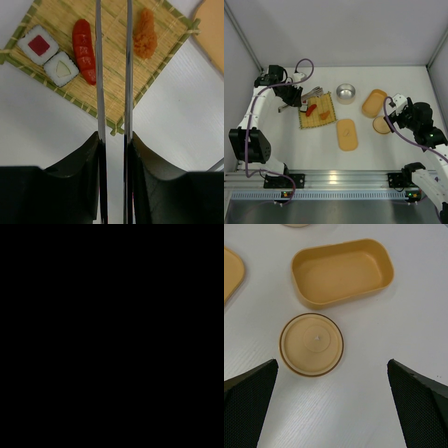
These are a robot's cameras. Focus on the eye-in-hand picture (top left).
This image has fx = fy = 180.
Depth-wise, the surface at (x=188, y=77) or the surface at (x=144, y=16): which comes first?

surface at (x=144, y=16)

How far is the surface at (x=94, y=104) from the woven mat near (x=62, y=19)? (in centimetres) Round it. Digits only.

14

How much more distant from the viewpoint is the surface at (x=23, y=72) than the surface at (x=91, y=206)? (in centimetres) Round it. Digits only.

19

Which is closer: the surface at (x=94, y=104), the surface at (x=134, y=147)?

surface at (x=134, y=147)

